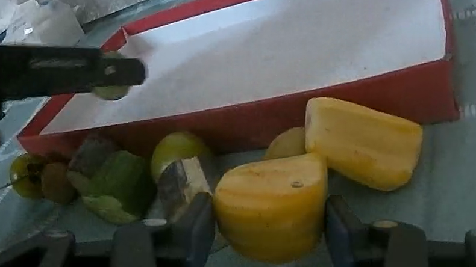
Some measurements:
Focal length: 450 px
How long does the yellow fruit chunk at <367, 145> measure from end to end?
about 48 mm
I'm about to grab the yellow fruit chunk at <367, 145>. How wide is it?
about 29 mm
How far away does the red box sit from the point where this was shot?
about 320 mm
